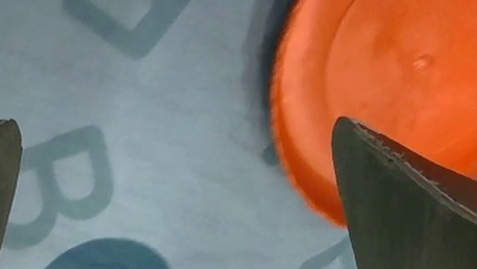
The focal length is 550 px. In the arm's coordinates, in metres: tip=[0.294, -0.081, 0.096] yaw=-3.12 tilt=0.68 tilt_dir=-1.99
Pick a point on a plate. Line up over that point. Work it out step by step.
Plate: at (446, 34)
Where the gripper would land: (112, 63)
Offset right in the image ≈ 0.162 m
Offset up in the image ≈ 0.001 m
Image right, in the arm's axes = (cos(yaw), sin(yaw)) = (cos(-3.12), sin(-3.12)) = (-1.000, -0.022)
Image up, in the arm's axes = (-sin(yaw), cos(yaw)) = (0.022, -1.000)
Move = offset right × image right + offset up × image up = 0.162 × (-1.000, -0.022) + 0.001 × (0.022, -1.000) = (-0.162, -0.005) m
New position = tip + move = (0.294, -0.081) + (-0.162, -0.005) = (0.132, -0.086) m
Length of the move = √((-0.162)² + (-0.005)²) = 0.162 m
Lined up before the move (within 0.02 m)? 0.162 ≥ 0.02, so no
